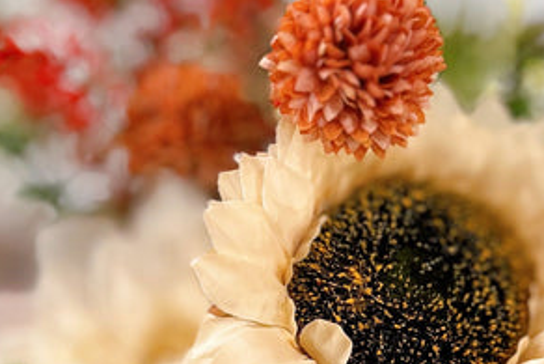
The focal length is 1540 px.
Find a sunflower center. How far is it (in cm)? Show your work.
Location: (416, 284)
Edges: (310, 247), (526, 322)
Size in the image = sqrt((526 - 310)^2 + (322 - 247)^2) = 229 px
True size ≈ 5.5 cm
Depth = focal length * true size / size in the image = 1540 * 5.5 / 229 = 37.0 cm
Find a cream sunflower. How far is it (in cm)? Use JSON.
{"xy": [421, 312], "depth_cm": 36.9}
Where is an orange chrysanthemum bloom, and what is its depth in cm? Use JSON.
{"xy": [354, 62], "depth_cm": 32.2}
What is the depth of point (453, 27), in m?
0.448
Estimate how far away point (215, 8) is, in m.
0.441
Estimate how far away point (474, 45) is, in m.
0.454
